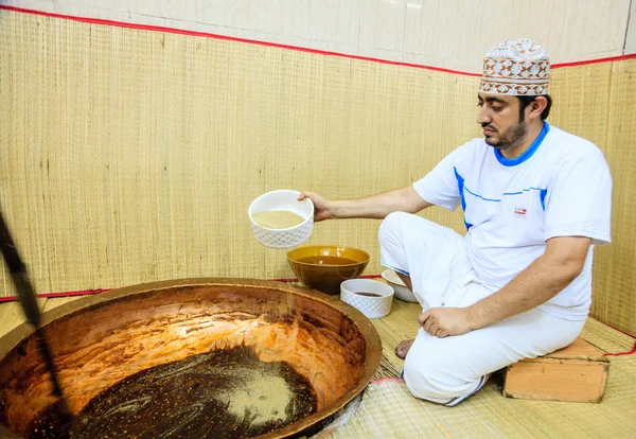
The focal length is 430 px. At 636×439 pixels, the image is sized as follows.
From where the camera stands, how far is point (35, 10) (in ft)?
6.23

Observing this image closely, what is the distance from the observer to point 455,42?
2.75 metres

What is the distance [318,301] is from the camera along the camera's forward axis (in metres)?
1.65

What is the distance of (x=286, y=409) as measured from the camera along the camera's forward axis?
1375mm

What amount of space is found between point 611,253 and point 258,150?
1.78 metres

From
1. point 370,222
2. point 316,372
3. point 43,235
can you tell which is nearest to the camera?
point 316,372

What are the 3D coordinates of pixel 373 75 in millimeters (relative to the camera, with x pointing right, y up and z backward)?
(315, 812, -2428)

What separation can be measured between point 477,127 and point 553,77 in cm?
53

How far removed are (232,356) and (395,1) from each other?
7.07ft

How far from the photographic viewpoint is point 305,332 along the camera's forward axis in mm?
1696

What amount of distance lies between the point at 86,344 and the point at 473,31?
2.77 meters

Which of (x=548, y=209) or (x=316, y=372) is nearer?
(x=548, y=209)

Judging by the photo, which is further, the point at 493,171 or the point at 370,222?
the point at 370,222

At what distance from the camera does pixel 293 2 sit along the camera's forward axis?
2.30m

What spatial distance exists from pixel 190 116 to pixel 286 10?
0.79 meters

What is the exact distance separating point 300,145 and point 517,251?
128 centimetres

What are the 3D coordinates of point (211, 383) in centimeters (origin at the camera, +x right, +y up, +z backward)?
(-37, -57, -150)

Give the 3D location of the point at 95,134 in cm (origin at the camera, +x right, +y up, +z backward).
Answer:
(-103, 40, -199)

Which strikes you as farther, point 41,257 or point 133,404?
point 41,257

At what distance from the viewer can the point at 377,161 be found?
8.29 ft

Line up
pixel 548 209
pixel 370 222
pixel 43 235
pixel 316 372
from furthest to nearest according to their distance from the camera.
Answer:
pixel 370 222, pixel 43 235, pixel 316 372, pixel 548 209

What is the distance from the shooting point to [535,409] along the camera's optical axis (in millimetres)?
1393

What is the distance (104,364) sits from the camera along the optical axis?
1546mm
